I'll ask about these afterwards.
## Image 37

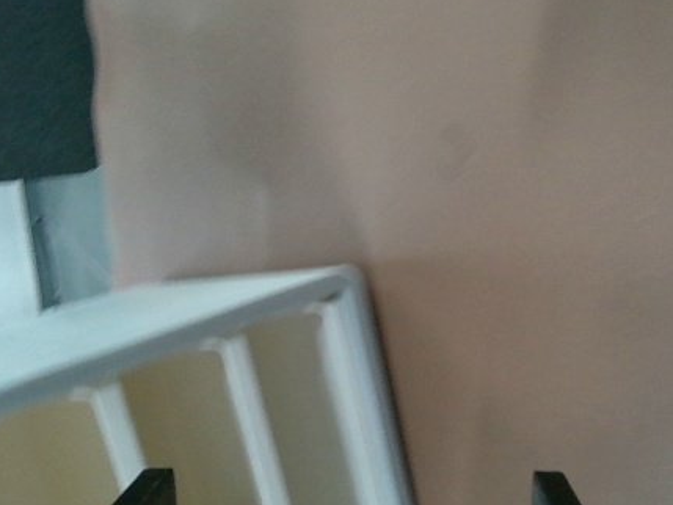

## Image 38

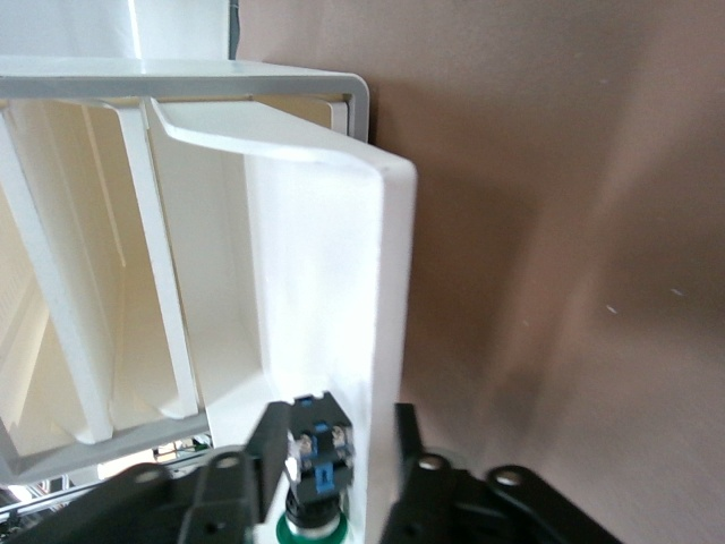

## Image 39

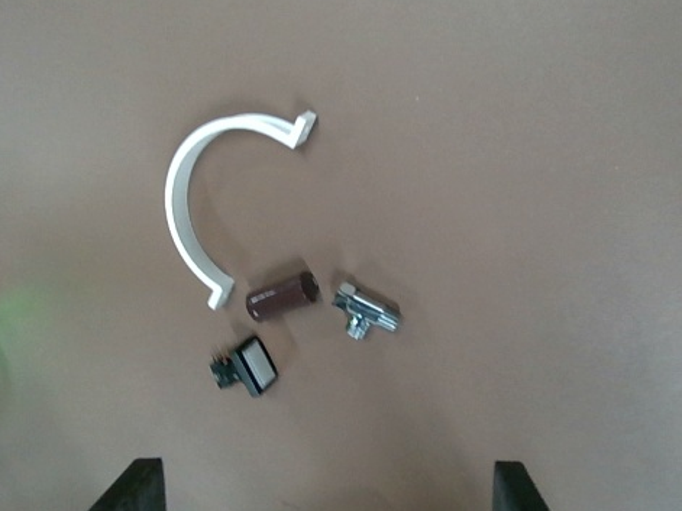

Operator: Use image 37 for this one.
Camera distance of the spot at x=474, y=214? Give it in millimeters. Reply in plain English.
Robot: Close to 302mm.
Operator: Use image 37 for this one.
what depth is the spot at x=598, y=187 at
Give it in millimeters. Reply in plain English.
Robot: It's roughly 245mm from the lens.
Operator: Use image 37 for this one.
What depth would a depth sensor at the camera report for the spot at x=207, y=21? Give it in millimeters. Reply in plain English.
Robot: Approximately 471mm.
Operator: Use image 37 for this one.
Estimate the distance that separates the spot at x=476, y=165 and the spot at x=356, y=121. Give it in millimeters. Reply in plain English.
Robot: Around 92mm, point to point.
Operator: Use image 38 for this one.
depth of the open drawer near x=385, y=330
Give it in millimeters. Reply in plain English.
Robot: Depth: 150mm.
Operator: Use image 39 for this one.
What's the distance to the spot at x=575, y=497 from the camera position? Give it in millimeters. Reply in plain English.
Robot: Maybe 489mm.
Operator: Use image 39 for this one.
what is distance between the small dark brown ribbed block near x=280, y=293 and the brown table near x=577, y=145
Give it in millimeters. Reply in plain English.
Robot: Approximately 268mm.
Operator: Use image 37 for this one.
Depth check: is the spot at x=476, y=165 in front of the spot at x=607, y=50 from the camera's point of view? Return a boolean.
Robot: False
